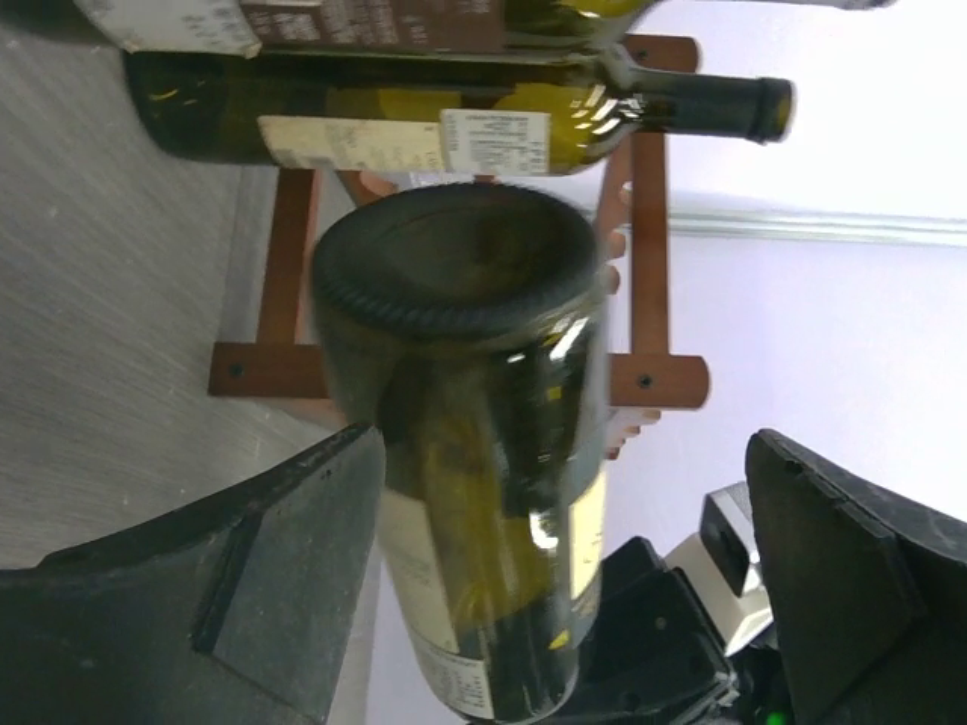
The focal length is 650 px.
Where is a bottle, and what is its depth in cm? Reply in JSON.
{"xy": [380, 114], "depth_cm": 28.0}
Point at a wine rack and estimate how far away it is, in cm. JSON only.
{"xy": [269, 370], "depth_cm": 34.9}
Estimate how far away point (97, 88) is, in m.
0.252
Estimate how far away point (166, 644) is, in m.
0.073
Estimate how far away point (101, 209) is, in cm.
25.7
